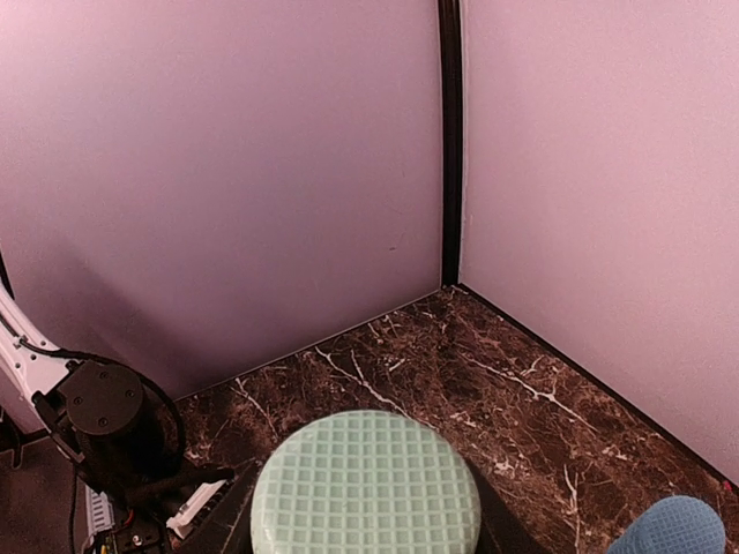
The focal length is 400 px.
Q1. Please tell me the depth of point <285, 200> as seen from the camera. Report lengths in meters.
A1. Close to 0.652 m.

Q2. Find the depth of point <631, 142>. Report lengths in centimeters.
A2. It's 43.8 cm away.

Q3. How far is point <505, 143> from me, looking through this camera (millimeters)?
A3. Around 654 mm.

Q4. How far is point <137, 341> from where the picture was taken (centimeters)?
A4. 61.5 cm from the camera.

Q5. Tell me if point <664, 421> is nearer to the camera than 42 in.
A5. yes

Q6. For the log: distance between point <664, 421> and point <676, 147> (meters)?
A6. Somewhere around 0.438 m.

